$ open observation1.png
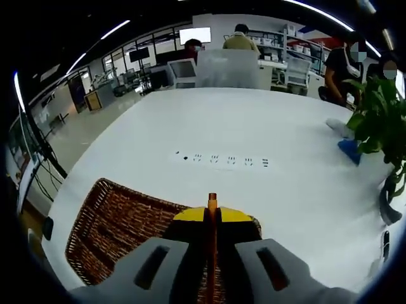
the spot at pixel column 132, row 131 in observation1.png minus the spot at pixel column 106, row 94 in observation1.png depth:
-2.954 m.
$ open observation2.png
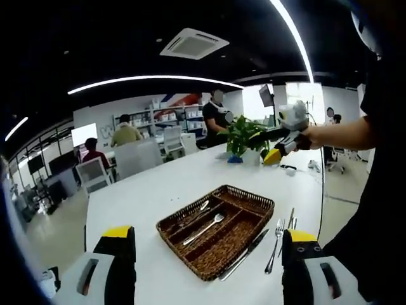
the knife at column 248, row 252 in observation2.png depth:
0.310 m.
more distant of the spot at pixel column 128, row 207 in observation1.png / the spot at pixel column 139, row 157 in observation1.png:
The spot at pixel column 139, row 157 in observation1.png.
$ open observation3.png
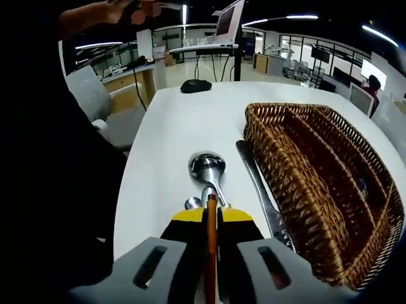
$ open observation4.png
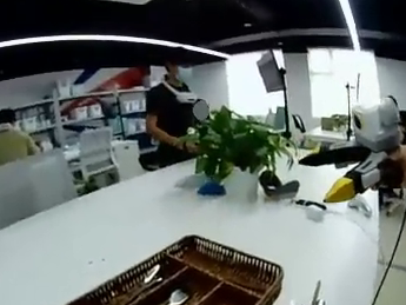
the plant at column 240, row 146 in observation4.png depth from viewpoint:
0.819 m.
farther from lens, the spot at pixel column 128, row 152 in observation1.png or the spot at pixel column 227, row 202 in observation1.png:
The spot at pixel column 128, row 152 in observation1.png.
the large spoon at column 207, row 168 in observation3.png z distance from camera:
0.165 m.
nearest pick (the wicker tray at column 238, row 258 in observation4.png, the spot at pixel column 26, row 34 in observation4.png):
The wicker tray at column 238, row 258 in observation4.png.
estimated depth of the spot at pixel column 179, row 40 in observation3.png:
4.660 m.
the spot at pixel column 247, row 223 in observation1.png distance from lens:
0.083 m.
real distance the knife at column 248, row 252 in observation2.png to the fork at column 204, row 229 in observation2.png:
0.165 m.
